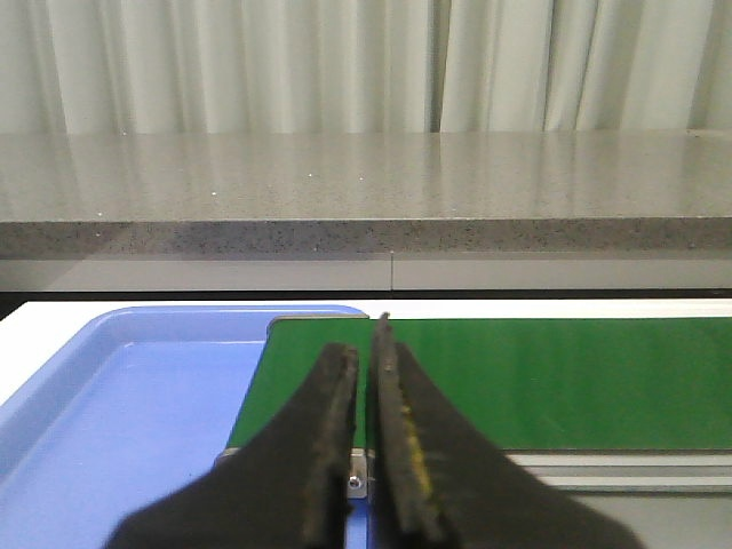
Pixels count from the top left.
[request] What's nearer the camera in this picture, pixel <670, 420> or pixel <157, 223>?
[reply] Pixel <670, 420>.
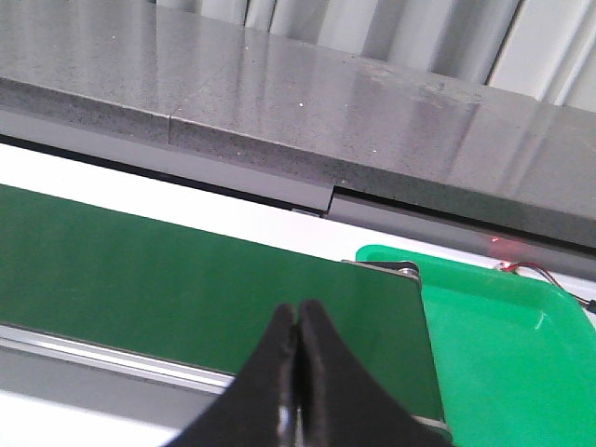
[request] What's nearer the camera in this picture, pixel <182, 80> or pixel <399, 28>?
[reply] Pixel <182, 80>.
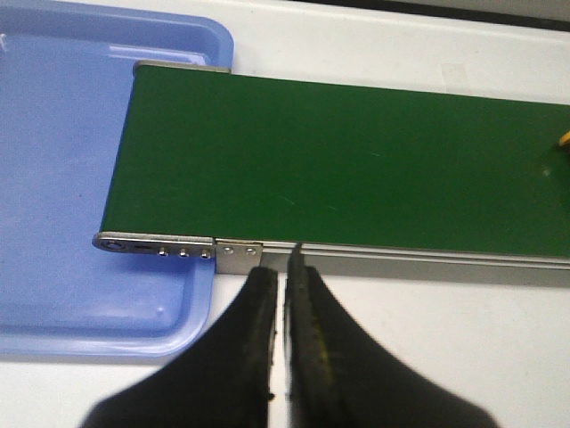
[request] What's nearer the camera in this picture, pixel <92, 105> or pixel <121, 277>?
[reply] Pixel <121, 277>.
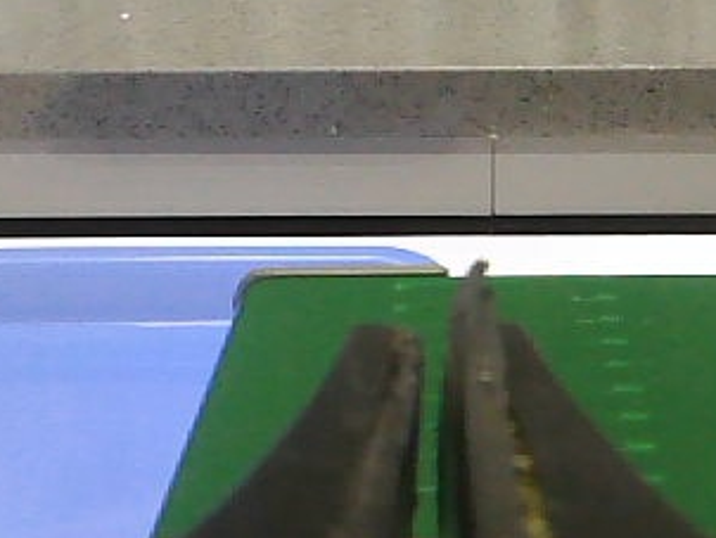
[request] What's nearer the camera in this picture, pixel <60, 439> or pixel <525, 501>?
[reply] Pixel <525, 501>.
